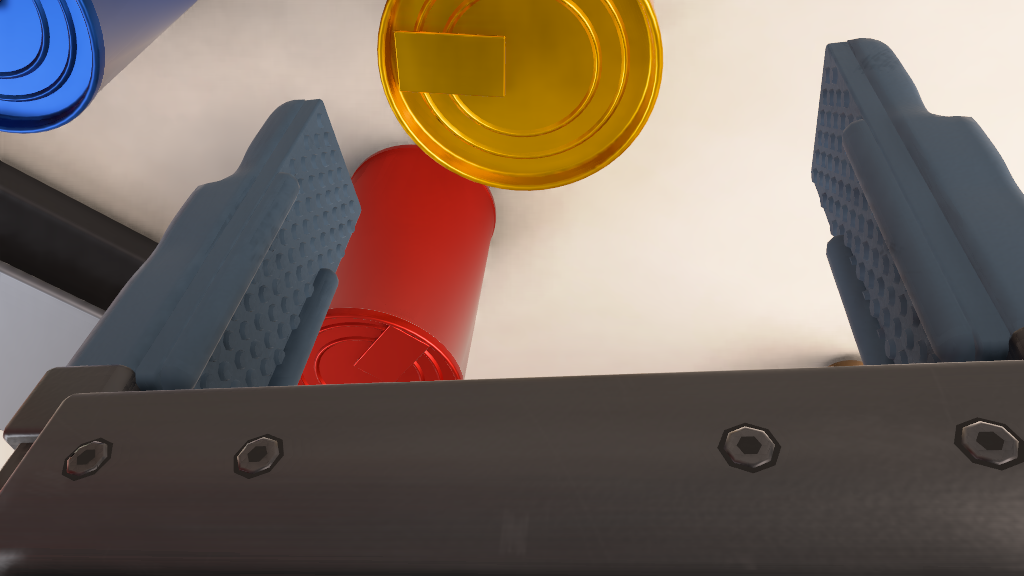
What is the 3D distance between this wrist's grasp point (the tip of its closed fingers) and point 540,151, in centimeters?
2.8

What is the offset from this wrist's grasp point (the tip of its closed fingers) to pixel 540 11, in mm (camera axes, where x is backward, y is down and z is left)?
(-5, -27, 5)

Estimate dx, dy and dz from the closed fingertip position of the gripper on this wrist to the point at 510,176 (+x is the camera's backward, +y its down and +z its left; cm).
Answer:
(-3.2, 0.3, 1.1)

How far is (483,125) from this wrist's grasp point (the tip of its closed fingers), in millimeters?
30

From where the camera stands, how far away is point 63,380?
0.094 m

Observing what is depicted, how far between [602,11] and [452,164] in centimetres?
4.9

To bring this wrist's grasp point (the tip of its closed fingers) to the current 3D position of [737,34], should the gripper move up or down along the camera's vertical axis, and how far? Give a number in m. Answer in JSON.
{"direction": "up", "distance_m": 0.053}

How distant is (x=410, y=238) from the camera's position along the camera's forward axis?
0.245 metres

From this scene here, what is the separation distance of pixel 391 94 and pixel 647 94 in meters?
0.057

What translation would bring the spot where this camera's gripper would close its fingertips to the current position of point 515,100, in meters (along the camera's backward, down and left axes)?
(-0.019, -0.012, 0.010)

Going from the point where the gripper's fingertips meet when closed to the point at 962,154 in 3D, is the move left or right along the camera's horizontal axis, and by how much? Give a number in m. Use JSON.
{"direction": "right", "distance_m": 0.050}

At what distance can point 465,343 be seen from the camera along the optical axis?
0.242 meters

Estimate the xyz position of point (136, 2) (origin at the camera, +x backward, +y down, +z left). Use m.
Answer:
(-0.180, -0.069, 0.091)

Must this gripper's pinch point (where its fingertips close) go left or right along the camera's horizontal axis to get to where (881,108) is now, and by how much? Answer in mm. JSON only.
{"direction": "right", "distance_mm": 45}

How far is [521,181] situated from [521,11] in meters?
0.041

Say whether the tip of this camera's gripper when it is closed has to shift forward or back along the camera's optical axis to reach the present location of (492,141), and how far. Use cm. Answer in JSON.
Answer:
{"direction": "forward", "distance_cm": 2.7}

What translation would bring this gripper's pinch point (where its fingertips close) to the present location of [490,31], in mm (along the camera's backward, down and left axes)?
(-9, -24, 16)

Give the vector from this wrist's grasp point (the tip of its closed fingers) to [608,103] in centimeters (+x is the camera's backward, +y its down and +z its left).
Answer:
(-1.8, -1.1, -1.1)

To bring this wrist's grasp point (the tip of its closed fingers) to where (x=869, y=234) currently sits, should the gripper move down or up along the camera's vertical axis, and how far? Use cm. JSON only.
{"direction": "down", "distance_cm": 2.3}

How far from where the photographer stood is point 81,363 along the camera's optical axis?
0.098 metres
